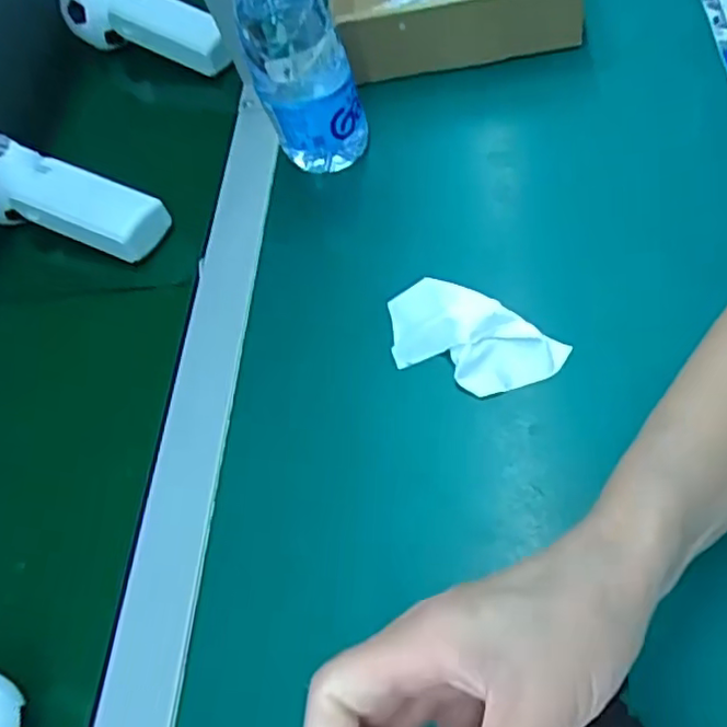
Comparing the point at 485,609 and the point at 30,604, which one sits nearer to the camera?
the point at 485,609

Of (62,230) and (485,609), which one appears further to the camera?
(62,230)

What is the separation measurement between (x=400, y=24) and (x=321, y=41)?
114mm

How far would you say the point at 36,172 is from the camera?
539mm

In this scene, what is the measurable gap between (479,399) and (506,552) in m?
0.091

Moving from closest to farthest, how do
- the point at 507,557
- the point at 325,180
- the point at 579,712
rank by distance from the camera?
the point at 579,712
the point at 507,557
the point at 325,180

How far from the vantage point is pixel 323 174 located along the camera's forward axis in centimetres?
51.5

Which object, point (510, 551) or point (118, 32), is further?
point (118, 32)

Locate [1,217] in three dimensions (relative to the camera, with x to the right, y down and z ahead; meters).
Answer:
(-0.261, -0.107, 0.562)

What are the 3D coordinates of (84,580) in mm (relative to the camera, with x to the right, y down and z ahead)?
(-155, 127, 414)

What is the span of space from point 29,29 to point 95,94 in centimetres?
7.1

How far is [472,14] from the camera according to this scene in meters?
0.510

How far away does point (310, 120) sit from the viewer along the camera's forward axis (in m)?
0.470

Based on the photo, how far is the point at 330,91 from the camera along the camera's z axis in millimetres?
458

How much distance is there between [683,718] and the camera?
26.4 centimetres

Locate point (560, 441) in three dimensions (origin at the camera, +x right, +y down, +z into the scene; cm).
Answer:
(11.1, 4.4, 35.3)

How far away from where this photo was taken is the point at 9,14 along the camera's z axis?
696 millimetres

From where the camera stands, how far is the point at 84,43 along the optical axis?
27.10 inches

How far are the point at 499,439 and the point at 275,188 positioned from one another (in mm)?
264

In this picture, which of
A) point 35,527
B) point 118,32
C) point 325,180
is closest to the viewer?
point 35,527

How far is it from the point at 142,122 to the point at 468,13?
0.371 meters

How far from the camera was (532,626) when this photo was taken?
0.641ft

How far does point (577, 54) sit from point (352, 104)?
201 millimetres
